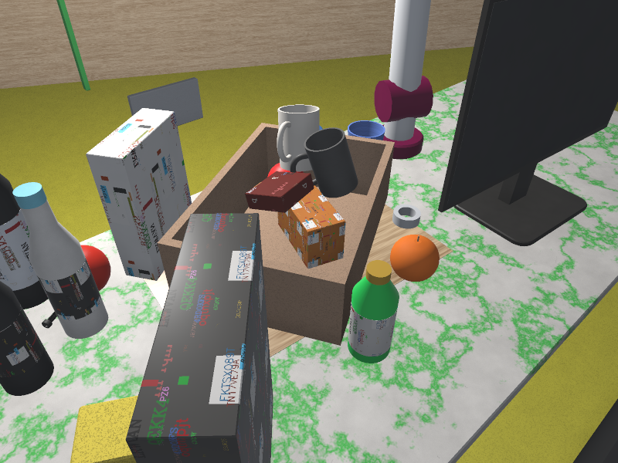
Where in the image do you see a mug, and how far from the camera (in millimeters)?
(295, 133), 804 millimeters

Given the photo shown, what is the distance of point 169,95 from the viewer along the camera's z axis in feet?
8.91

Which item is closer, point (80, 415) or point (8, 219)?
point (80, 415)

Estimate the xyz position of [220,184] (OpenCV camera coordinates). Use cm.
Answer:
(-14.3, -7.5, 75.9)

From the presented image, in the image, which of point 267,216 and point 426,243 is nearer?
point 426,243

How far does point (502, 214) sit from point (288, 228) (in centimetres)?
40.2

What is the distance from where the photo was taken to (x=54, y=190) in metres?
2.30

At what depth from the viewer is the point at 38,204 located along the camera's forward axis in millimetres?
538

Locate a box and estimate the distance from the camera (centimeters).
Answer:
(209, 353), 29.1 centimeters

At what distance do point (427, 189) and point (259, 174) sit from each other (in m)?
0.34

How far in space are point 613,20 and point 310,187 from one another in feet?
1.80

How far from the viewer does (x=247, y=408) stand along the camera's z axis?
0.994 ft

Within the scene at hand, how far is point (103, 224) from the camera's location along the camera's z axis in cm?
209.6

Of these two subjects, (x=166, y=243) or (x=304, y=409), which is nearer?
(x=304, y=409)

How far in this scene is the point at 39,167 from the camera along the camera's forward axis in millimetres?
2471

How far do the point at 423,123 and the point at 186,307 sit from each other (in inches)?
39.23

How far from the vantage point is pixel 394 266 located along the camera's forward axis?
728 mm

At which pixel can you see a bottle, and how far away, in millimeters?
(373,314), 568 millimeters

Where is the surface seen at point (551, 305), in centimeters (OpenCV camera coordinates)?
(36.7, 11.3, 71.0)

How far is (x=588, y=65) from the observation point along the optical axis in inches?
30.49
